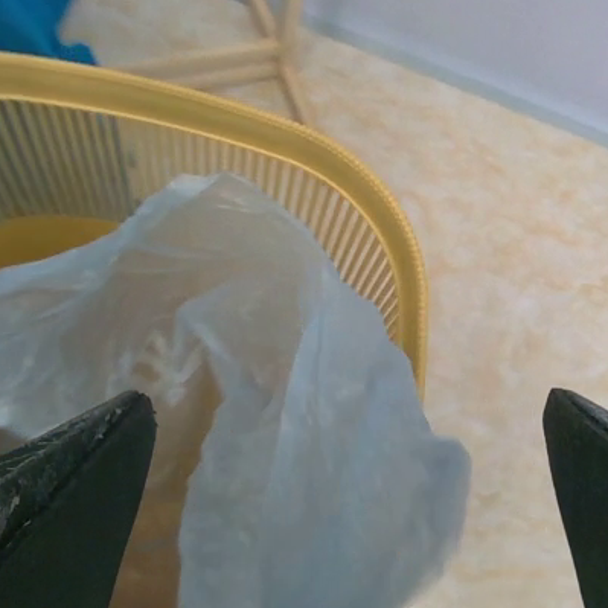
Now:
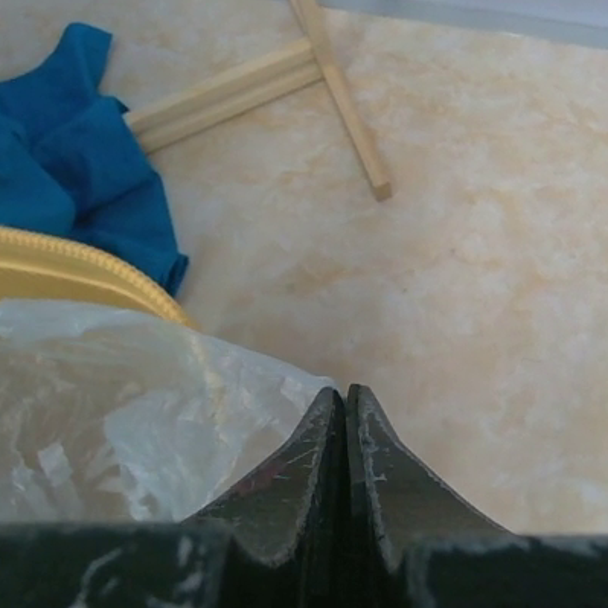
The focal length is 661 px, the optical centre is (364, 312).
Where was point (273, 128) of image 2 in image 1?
hidden
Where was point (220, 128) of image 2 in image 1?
hidden
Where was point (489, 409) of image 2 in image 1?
hidden
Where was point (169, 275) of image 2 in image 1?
hidden
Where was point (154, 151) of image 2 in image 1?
hidden
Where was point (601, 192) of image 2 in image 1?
[492, 208]
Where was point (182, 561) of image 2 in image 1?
on the gripper
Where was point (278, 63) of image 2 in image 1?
[246, 52]
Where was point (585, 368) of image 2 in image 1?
[477, 336]
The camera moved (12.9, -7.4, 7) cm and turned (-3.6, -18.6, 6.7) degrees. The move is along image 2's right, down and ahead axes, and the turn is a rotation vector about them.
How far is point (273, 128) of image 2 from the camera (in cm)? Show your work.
In image 1: hidden, so can't triangulate
Depth by eye ~ 55.8 cm
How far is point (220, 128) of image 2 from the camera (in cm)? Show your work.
In image 1: hidden, so can't triangulate
Depth by eye ~ 56.6 cm
